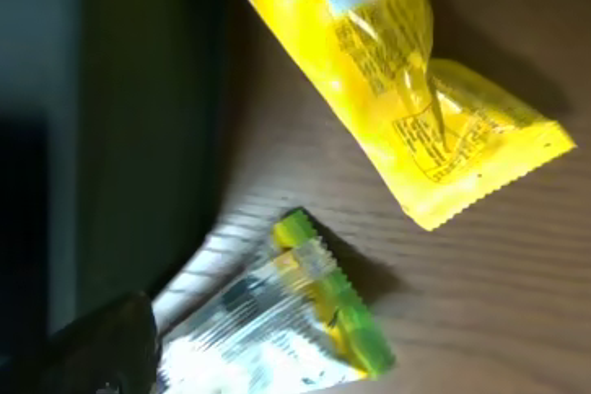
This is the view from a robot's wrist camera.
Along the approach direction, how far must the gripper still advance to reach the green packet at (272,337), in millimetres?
51 millimetres
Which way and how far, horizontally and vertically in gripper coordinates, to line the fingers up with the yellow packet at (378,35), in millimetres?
Right: 1 millimetre, up: 38 millimetres
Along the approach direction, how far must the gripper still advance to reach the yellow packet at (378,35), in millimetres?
66 millimetres
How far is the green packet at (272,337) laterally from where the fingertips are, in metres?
Left: 0.031 metres
